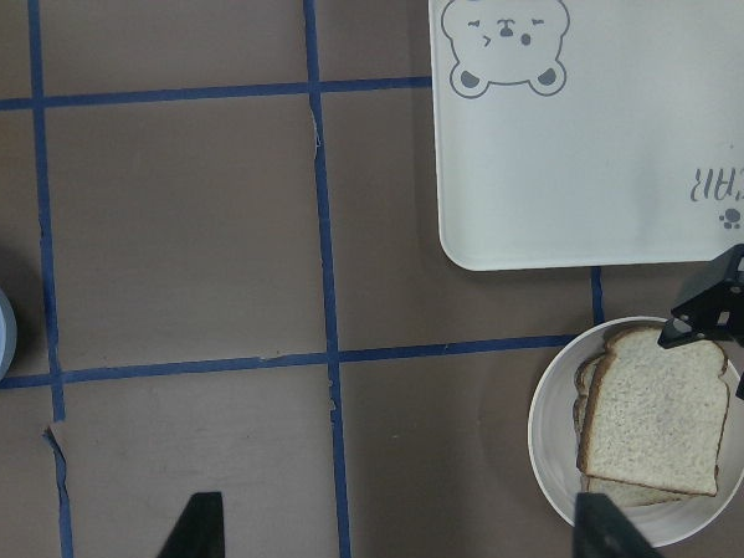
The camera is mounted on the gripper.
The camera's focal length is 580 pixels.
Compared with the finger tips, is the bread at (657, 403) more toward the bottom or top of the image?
Top
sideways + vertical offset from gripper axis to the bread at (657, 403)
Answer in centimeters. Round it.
Right: 25 centimeters, down: 7 centimeters
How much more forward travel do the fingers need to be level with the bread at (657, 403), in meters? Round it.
~0.32 meters
